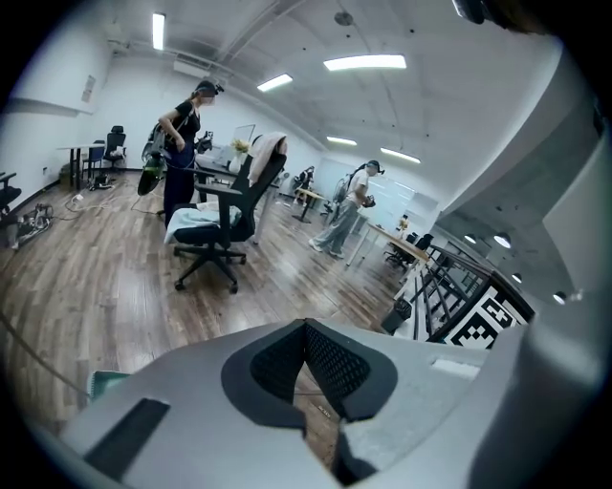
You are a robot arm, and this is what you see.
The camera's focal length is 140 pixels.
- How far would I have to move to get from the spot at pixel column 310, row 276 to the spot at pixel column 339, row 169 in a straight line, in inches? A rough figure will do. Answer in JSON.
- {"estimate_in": 218}
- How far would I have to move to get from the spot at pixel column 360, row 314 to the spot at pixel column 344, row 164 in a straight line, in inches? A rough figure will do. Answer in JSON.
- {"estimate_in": 233}
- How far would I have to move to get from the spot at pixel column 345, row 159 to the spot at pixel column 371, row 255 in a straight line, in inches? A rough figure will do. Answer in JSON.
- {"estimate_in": 172}
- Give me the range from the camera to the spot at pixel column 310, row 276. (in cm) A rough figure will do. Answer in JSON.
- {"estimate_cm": 164}
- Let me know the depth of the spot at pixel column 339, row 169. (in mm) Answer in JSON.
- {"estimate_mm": 5615}
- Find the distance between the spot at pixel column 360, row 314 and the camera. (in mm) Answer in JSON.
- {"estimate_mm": 1352}
